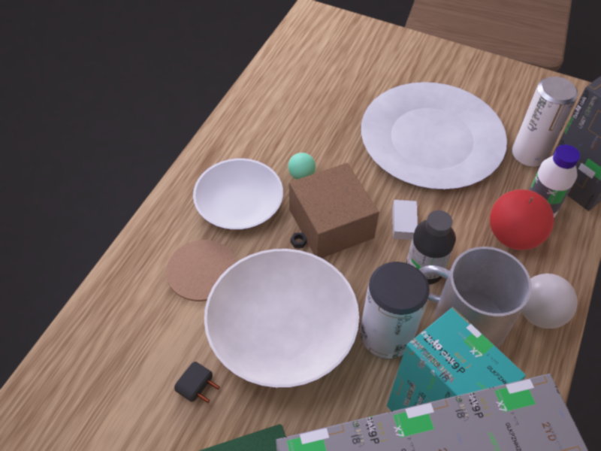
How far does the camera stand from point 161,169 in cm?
213.1

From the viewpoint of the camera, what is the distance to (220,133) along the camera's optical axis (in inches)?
39.41

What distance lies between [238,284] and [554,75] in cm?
65.2

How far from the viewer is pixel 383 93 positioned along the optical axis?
40.67 inches

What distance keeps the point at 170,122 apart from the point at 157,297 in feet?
4.959

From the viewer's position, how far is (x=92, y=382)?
0.769m

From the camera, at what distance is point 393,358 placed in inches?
30.89

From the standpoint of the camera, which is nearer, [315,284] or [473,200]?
[315,284]

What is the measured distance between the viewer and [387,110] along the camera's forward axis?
1.018 metres

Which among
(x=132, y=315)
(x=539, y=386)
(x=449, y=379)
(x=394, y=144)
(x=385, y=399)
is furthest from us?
(x=394, y=144)

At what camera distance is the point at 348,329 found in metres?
0.772

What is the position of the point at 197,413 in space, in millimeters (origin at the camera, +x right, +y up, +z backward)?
(-118, -215, -748)

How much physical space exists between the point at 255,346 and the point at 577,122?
1.661 feet

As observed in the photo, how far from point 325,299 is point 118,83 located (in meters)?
1.798

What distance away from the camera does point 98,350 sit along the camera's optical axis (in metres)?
0.792

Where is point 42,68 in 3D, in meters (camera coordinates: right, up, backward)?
(-0.949, 0.579, -2.406)

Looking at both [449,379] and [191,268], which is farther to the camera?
[191,268]
